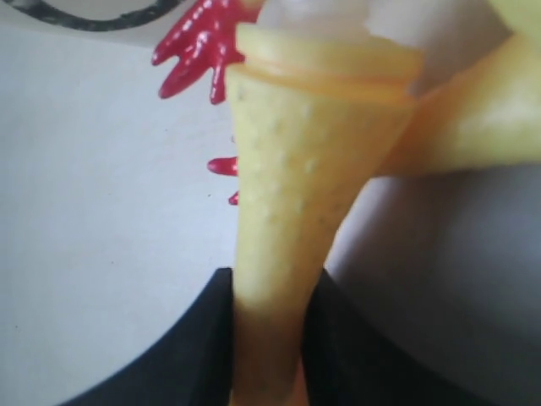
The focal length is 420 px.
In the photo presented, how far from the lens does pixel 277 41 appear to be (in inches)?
2.58

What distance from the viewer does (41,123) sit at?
1.148 feet

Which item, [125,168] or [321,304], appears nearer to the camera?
[321,304]

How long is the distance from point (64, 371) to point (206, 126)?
10.13 inches

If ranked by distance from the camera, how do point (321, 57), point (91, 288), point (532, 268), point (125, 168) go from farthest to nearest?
point (91, 288) > point (125, 168) > point (532, 268) > point (321, 57)

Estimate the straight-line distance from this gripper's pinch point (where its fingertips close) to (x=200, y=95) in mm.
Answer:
94

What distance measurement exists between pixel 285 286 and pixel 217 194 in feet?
0.299

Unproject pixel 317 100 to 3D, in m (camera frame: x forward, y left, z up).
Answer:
(0.063, -0.007, 0.013)

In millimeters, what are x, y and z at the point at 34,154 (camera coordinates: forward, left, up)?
(370, 207, 27)

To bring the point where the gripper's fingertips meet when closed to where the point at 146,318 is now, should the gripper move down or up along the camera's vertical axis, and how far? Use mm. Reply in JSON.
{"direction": "down", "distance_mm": 38}

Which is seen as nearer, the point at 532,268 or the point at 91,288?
the point at 532,268

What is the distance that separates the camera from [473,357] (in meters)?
0.099

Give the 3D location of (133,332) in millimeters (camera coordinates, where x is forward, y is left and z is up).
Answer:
(231, 75, -81)

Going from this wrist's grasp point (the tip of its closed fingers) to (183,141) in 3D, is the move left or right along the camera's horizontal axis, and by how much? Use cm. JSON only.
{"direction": "left", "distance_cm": 3.8}

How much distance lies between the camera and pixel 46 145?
0.342 meters

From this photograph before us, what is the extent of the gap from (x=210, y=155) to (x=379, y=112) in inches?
4.49

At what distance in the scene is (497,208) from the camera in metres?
0.094

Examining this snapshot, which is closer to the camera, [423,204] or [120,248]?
[423,204]

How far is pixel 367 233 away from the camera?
12.0 centimetres

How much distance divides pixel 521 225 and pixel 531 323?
2.1cm

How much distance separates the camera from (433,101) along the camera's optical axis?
0.081 m

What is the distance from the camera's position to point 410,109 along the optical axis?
6.8 cm

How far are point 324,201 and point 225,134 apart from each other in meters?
0.097

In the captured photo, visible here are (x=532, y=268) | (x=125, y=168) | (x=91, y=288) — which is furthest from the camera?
(x=91, y=288)

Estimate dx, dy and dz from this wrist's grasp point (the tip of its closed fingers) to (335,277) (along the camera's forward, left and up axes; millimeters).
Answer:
(10, -21, 3)

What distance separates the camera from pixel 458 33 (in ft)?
0.324

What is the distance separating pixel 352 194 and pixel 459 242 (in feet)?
0.134
